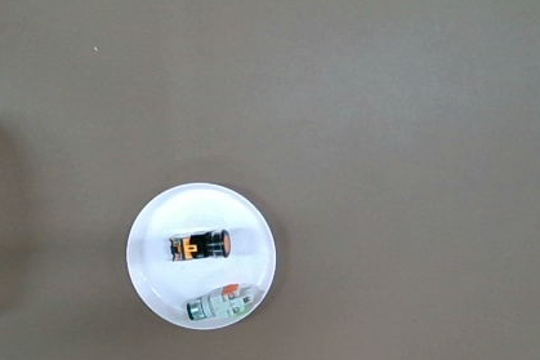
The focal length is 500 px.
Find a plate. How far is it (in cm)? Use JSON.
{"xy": [191, 208], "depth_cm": 61.6}
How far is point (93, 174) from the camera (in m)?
0.619
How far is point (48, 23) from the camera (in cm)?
59.0
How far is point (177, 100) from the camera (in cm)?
60.2
